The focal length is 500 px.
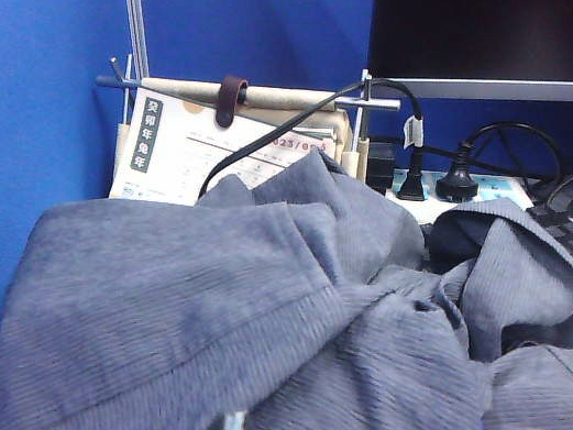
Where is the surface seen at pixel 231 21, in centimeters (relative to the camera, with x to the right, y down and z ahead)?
(-6.0, -21.1, 54.6)

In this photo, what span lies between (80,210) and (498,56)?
357 millimetres

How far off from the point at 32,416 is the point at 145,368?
3.6 centimetres

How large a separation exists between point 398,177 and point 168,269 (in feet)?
1.29

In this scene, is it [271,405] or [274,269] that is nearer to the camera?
[271,405]

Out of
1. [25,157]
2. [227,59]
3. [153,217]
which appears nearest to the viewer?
[153,217]

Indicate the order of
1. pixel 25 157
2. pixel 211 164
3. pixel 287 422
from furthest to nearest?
pixel 211 164
pixel 25 157
pixel 287 422

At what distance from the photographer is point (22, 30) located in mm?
313

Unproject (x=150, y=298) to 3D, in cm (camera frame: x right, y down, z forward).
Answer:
(-4.8, 2.9, 17.4)

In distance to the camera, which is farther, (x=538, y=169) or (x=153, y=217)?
(x=538, y=169)

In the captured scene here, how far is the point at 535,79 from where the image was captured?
0.43 meters

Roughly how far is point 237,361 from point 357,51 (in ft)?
1.56

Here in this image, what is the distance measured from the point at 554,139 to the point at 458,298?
1.396 feet

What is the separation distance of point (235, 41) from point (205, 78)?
0.184 ft

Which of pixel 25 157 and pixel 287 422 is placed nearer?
pixel 287 422

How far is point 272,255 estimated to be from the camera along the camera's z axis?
183 mm

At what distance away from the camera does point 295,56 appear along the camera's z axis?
0.56 m

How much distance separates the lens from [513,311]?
20.7 cm

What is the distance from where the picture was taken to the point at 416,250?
0.29 meters

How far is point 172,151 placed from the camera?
0.40 metres

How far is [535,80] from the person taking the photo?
432 millimetres

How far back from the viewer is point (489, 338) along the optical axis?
0.20m

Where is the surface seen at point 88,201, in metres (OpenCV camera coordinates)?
(-0.098, -0.007, 0.248)
